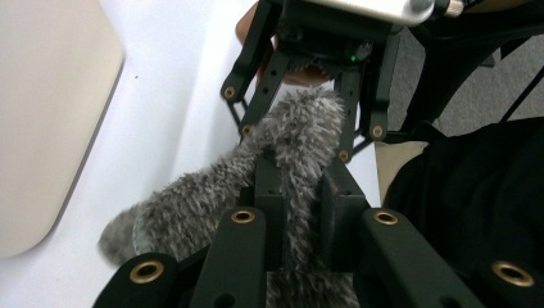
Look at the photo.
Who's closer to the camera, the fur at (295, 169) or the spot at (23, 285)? The fur at (295, 169).
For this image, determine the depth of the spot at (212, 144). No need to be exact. 11 inches.
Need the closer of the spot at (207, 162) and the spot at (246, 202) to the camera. The spot at (246, 202).
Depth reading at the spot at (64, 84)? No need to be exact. 9 inches.
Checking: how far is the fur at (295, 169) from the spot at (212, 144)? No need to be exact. 8 inches.
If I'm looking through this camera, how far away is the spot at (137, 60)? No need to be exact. 13 inches.
